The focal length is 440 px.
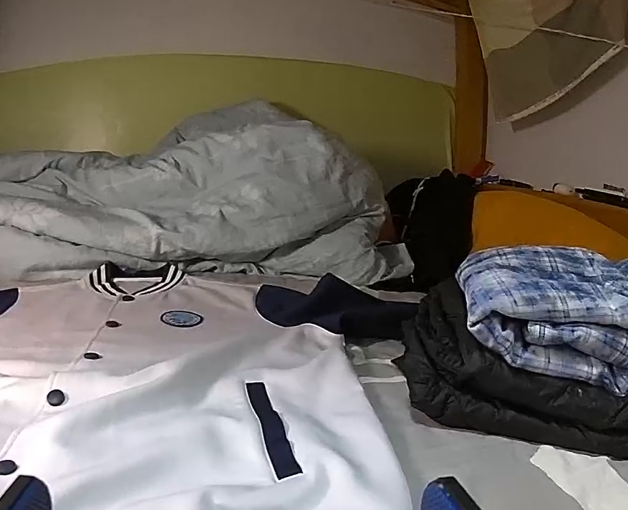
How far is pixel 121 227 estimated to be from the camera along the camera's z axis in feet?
2.541

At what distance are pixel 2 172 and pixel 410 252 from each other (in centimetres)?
93.7

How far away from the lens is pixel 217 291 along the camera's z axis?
72.3cm

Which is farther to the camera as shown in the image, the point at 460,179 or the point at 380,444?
the point at 460,179

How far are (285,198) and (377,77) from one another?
2.212 feet

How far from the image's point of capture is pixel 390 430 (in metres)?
0.343

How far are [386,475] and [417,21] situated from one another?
139.4 centimetres

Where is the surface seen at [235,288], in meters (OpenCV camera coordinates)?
(-0.133, 0.056, 0.736)

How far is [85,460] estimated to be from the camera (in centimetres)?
24.3

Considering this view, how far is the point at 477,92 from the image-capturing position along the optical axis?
131.6cm

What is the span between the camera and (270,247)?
0.824m

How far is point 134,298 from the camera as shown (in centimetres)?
65.4

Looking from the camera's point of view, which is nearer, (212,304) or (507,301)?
(507,301)

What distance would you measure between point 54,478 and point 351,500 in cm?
19.3

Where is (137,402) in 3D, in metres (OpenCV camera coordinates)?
(-0.148, 0.122, 0.334)

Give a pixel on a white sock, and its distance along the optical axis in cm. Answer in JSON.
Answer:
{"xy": [592, 492], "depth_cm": 25.3}

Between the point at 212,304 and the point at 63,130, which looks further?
the point at 63,130

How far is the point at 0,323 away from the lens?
0.528 m
